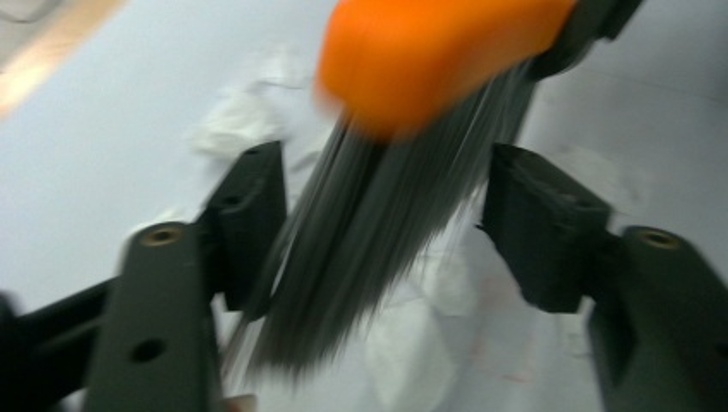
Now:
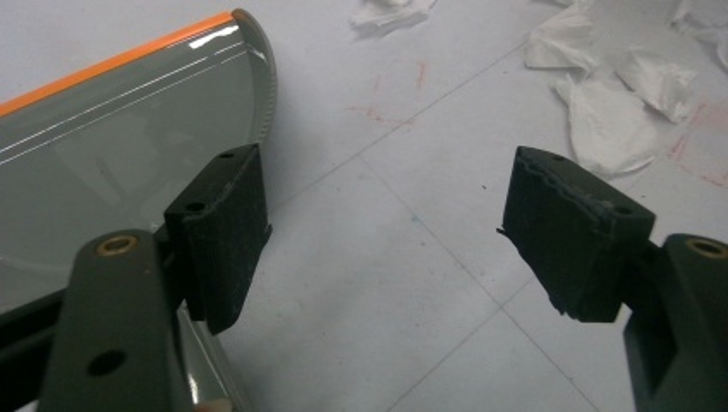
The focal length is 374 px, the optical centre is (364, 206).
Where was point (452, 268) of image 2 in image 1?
out of view
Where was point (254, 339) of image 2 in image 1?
out of view
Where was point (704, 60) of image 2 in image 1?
hidden
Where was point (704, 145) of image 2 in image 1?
[509, 328]
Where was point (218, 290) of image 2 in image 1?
on the gripper
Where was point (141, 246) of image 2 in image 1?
on the gripper
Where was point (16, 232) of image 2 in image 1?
out of view
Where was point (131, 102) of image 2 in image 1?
out of view
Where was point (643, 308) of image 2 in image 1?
on the gripper
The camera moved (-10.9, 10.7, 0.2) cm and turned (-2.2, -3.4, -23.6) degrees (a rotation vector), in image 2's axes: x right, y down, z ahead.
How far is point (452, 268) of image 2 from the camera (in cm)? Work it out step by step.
Match in image 1: out of view, so can't triangulate
Depth ~ 15.5 cm
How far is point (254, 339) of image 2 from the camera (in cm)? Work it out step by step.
Match in image 1: out of view, so can't triangulate
Depth ~ 14.4 cm
